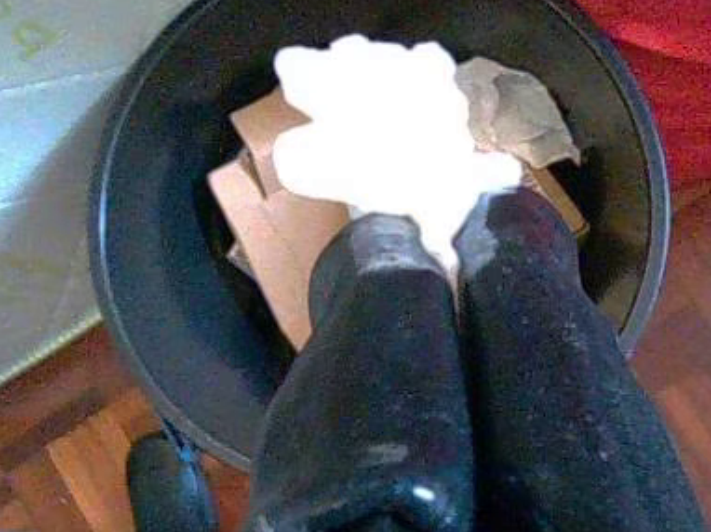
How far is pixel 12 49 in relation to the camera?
339 millimetres

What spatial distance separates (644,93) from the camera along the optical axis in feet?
1.336

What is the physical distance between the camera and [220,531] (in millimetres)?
693

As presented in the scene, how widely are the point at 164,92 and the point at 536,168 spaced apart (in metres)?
0.216

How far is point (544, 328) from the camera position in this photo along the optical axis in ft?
0.205

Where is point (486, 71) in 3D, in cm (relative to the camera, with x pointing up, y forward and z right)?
(11.2, 43.2, 7.6)

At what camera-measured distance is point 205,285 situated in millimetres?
514

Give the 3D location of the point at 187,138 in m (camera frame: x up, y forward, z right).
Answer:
(0.075, 0.459, -0.098)

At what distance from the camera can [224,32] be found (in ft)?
1.323

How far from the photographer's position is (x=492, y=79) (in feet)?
1.422

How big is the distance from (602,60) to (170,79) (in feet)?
0.738

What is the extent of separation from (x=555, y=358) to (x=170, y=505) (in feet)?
2.165

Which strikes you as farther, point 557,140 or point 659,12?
point 557,140

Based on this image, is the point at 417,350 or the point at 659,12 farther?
the point at 659,12

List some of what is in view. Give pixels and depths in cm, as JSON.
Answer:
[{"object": "black round bin", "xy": [133, 207], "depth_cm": 44.7}]

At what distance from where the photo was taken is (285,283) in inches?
20.01

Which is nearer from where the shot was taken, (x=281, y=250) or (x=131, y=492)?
(x=281, y=250)
